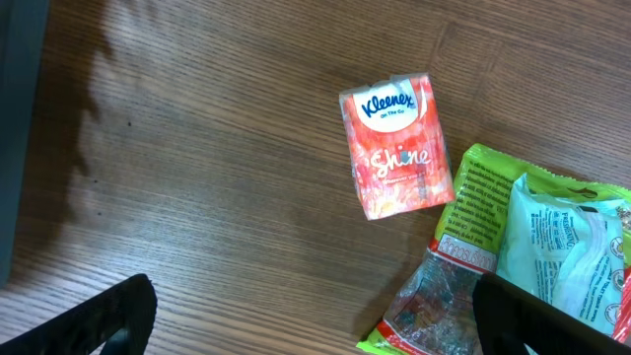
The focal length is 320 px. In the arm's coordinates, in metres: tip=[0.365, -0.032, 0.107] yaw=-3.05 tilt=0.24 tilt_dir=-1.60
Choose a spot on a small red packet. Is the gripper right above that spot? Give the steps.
Small red packet: at (401, 174)
Spot straight below the gripper: (310, 189)
Error right in the image ≈ 0.051 m
Error up in the image ≈ 0.017 m
Image right, in the arm's axes = (cos(yaw), sin(yaw)) = (cos(-3.05), sin(-3.05)) = (-0.996, -0.091)
Image up, in the arm's axes = (-sin(yaw), cos(yaw)) = (0.091, -0.996)
Move = error right × image right + error up × image up = 0.051 × (-0.996, -0.091) + 0.017 × (0.091, -0.996) = (-0.049, -0.022) m
Target = tip + move = (0.365, -0.032) + (-0.049, -0.022) = (0.316, -0.054) m
Length of the move = √((-0.049)² + (-0.022)²) = 0.054 m
Lined up (within 0.02 m)? 0.054 ≥ 0.02, so no
